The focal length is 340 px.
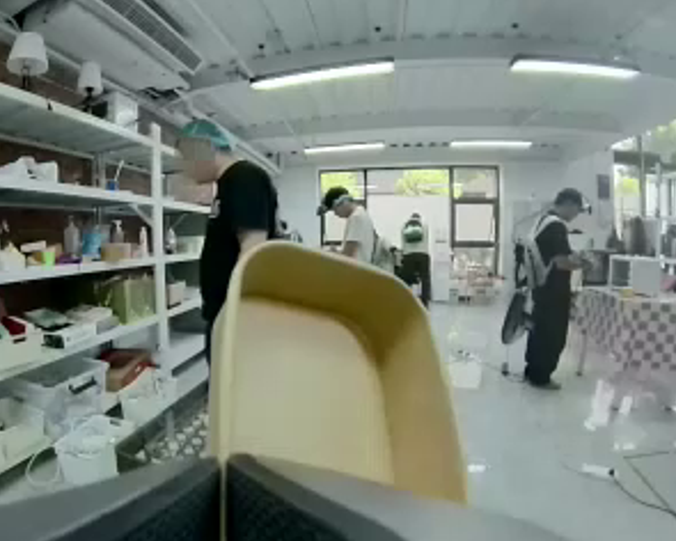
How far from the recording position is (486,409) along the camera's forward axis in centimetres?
236.0

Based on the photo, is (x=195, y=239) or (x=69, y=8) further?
(x=195, y=239)

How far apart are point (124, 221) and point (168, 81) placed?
1302 mm

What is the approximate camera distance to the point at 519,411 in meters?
2.321

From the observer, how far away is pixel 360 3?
7.714 ft

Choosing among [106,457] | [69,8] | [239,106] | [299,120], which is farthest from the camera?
[299,120]

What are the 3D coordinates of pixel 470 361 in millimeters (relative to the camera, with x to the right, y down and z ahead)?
(1275, 828, 3306)

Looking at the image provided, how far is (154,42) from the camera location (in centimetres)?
196.9

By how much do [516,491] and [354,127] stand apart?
4.506m

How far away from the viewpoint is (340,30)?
2704 millimetres

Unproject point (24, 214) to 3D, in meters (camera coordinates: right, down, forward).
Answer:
(-1.908, -0.389, 1.550)

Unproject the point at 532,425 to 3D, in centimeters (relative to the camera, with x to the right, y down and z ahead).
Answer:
(129.5, 94.9, 212.0)

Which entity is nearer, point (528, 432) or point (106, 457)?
point (106, 457)

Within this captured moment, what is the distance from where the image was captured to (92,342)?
152.6 cm

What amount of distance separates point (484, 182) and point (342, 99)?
2828 mm

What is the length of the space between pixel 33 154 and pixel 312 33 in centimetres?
244.2

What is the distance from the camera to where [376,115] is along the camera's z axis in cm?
474.1

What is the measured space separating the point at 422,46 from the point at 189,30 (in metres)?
2.004

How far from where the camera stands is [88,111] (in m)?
1.607

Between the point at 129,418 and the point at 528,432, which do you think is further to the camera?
the point at 528,432

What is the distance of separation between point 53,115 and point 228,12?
64.26 inches

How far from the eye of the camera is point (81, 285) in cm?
182.4

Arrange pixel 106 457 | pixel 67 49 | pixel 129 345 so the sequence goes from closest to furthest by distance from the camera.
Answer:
pixel 106 457 < pixel 67 49 < pixel 129 345
